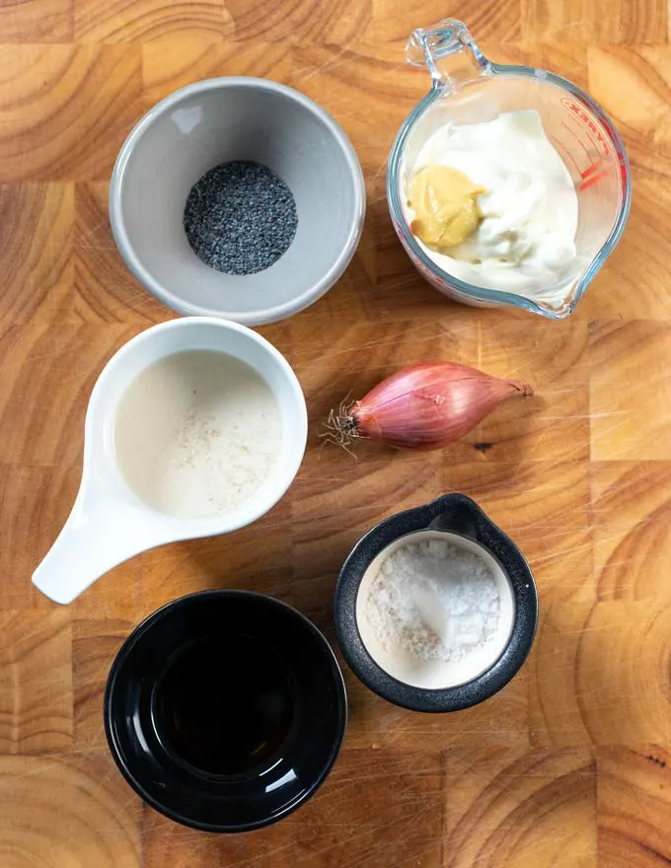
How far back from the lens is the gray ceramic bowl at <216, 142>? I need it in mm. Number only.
525
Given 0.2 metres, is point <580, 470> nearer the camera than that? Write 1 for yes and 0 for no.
0
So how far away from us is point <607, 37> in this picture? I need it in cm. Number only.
54.1
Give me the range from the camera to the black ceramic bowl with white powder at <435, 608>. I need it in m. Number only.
0.526
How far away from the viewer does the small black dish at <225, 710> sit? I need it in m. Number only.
0.536
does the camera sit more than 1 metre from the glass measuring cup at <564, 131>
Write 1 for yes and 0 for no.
0
